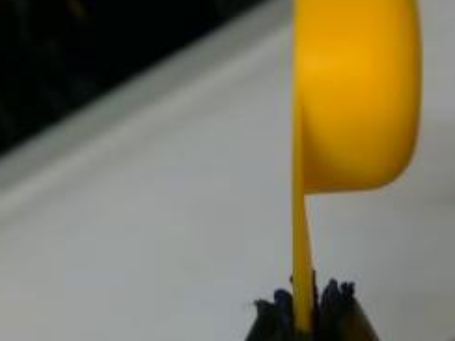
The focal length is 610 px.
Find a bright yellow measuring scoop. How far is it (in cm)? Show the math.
Position in the image: (355, 107)
Edge pixels: (293, 140), (414, 142)
Size in pixels = √((414 - 293)² + (142 - 140)²) = 121 px
Physical size ≈ 2.3 cm
Distance from the camera = focal length · physical size / size in pixels = 610 · 2.3 / 121 = 11.6 cm
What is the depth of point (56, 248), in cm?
43.4
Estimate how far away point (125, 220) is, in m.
0.442
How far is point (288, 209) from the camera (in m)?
0.480
